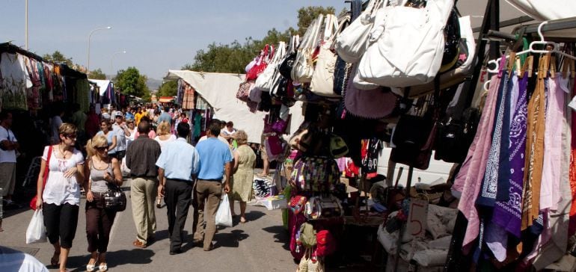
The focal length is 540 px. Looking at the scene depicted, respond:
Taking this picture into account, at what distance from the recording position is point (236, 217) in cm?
1122

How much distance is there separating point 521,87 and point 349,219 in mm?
4372

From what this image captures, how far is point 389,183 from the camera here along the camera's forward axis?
6.21m

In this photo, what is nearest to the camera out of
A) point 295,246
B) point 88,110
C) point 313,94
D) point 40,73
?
point 313,94

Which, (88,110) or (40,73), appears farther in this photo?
(88,110)

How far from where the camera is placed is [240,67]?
38812 mm

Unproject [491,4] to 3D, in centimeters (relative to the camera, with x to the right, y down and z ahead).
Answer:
(146, -95, 391)

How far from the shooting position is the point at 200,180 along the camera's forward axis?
8250 mm

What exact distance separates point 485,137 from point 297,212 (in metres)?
3.65

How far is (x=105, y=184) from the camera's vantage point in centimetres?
694

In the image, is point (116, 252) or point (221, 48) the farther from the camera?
point (221, 48)

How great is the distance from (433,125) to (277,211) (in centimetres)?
810

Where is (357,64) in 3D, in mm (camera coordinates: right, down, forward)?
(575, -593, 4504)

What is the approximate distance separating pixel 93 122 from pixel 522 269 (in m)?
16.6

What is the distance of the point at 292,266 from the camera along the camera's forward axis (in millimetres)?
7707

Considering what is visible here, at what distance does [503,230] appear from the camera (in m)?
3.17

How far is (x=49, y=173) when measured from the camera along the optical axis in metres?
6.54

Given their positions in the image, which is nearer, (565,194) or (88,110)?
(565,194)

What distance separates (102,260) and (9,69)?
553cm

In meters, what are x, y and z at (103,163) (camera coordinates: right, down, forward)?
(-2.38, 0.35, 6.99)

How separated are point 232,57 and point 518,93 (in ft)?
122

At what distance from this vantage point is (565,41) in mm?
3340

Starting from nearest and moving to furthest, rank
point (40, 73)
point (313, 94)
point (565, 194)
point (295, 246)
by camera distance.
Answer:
point (565, 194)
point (313, 94)
point (295, 246)
point (40, 73)
